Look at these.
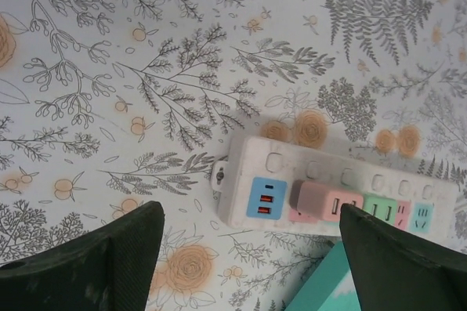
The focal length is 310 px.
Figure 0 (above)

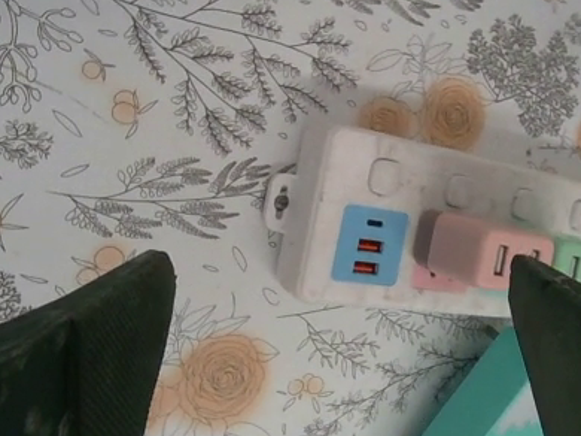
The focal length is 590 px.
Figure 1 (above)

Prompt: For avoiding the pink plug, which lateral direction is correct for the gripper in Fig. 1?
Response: Left

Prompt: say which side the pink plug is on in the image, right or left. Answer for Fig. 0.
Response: Right

